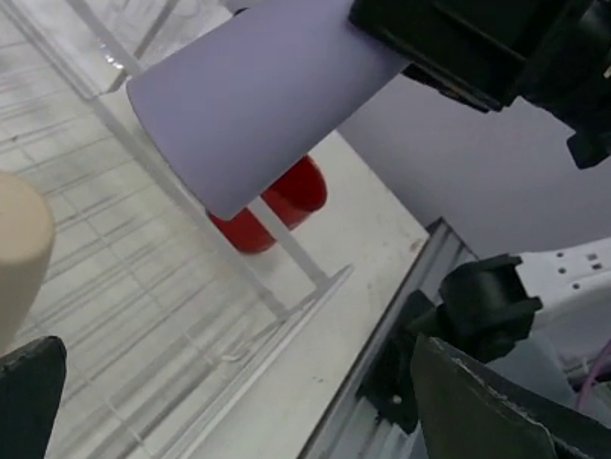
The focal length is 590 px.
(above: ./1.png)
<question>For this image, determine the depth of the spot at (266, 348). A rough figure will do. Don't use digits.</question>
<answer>five hundred twenty-two millimetres</answer>
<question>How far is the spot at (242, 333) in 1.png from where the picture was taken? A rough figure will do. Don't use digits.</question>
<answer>five hundred twenty-five millimetres</answer>
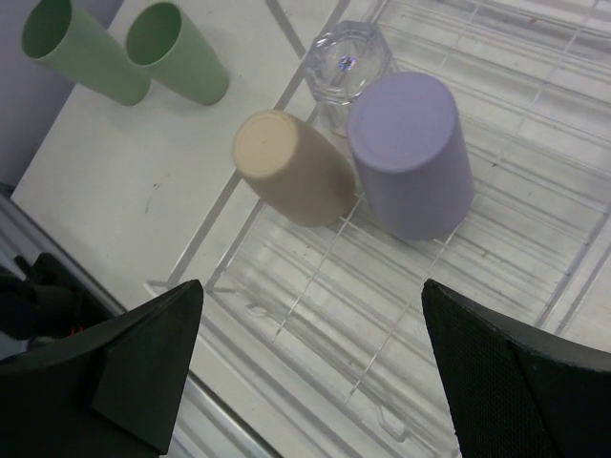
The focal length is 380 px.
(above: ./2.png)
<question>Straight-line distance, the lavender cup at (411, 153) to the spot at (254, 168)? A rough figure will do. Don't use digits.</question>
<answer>one hundred nine millimetres</answer>
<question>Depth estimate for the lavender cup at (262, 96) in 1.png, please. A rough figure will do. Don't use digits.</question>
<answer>two hundred sixty-eight millimetres</answer>
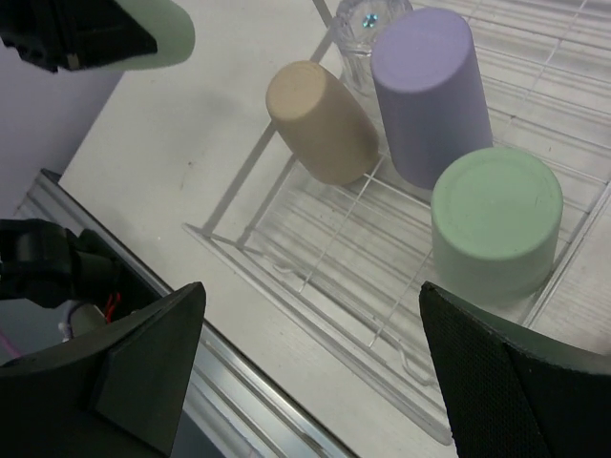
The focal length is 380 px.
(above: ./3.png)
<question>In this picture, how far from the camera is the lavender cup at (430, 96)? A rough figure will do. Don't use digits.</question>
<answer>two hundred eighteen millimetres</answer>
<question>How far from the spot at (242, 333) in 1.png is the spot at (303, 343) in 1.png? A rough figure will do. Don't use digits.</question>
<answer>seventy-three millimetres</answer>
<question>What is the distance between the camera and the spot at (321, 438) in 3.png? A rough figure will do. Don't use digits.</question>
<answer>three hundred fifty-eight millimetres</answer>
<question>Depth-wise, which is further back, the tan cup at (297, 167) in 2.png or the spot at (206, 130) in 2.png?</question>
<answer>the spot at (206, 130) in 2.png</answer>
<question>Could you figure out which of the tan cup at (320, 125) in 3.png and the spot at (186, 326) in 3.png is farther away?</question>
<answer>the tan cup at (320, 125) in 3.png</answer>
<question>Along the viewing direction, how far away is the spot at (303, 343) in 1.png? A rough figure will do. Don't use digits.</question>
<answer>five hundred seventy-one millimetres</answer>
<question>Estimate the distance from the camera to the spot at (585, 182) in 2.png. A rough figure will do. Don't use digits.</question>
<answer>three hundred nineteen millimetres</answer>
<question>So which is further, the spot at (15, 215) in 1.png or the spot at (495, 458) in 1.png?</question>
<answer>the spot at (15, 215) in 1.png</answer>
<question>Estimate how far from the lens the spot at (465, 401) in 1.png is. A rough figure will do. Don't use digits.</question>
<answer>one hundred four millimetres</answer>
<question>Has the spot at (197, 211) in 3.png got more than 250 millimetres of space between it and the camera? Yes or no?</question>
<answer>yes</answer>
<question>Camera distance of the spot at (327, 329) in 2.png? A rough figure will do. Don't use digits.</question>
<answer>three hundred seventy-four millimetres</answer>
